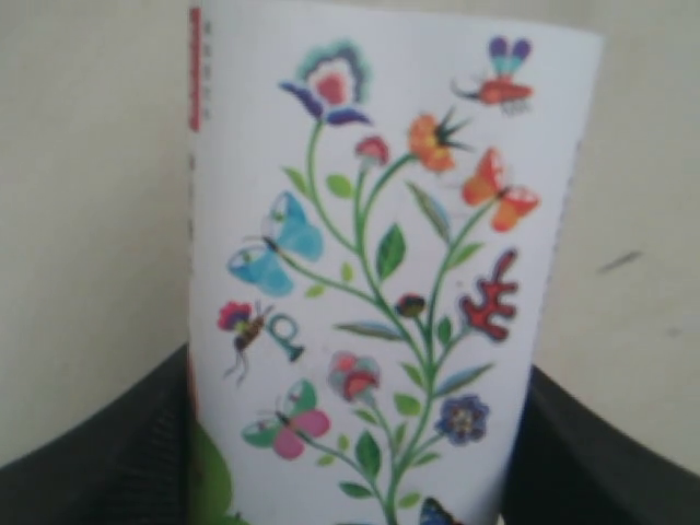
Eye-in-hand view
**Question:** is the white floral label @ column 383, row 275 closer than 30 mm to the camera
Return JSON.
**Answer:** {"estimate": false}

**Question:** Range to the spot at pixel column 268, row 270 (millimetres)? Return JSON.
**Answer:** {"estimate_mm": 75}

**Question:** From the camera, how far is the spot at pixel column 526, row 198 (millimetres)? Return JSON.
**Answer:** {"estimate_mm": 72}

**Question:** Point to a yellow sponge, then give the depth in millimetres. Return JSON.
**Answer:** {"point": null, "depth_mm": null}

